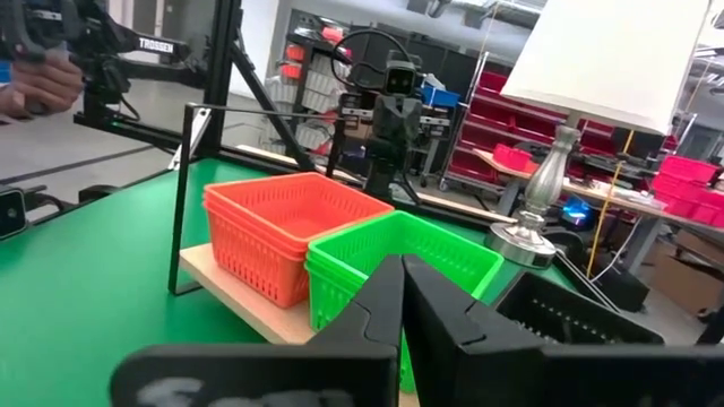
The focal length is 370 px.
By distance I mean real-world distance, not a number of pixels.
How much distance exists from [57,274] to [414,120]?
470 millimetres

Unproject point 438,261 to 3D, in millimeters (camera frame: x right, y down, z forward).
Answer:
(71, 51, 349)

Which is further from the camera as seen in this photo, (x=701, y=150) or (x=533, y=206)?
(x=701, y=150)

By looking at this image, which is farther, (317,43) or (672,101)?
(317,43)

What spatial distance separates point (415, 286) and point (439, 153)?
3.739 m

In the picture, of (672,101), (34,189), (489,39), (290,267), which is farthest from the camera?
(489,39)

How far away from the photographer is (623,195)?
2.327 meters

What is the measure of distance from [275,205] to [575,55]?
1.552ft

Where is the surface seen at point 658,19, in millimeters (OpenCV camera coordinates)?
(402, -255, 496)

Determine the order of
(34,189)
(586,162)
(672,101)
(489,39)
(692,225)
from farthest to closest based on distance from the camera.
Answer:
(489,39), (586,162), (692,225), (672,101), (34,189)

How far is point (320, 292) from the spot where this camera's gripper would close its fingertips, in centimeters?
15.6

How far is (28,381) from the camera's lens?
232mm

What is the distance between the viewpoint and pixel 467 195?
154.37 inches

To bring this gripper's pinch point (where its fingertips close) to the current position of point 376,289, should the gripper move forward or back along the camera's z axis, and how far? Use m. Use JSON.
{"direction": "back", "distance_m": 0.029}

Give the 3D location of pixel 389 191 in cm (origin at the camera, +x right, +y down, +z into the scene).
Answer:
(5.4, -3.2, 74.6)

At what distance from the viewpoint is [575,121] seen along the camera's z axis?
0.577m

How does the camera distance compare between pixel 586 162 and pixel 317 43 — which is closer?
pixel 317 43

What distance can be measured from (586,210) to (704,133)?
1.270 metres

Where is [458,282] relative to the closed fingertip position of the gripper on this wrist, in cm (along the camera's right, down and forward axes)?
(7.8, 5.0, 23.0)

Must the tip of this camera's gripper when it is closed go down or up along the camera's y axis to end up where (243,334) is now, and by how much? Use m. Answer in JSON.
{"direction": "down", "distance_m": 0.091}

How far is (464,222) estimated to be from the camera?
75.0cm

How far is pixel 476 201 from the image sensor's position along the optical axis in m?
3.820

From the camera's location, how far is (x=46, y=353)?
9.90 inches

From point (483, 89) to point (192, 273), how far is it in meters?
4.050

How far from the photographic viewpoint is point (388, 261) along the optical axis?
100 millimetres

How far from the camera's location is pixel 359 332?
0.061 meters

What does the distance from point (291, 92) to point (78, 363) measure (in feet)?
8.828
